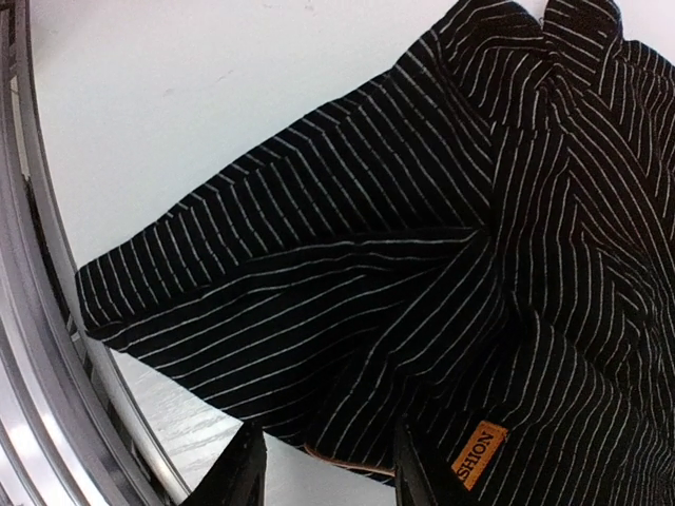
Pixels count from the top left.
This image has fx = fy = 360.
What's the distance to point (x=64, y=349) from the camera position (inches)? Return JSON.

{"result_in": 4.4}

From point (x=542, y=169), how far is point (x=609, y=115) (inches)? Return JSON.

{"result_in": 1.5}

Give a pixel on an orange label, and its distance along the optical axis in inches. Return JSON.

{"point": [480, 455], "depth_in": 3.4}

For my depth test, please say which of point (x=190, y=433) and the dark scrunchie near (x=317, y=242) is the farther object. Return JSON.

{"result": null}

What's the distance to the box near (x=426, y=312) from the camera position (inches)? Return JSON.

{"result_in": null}

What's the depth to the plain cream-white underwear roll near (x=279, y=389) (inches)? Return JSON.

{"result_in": null}

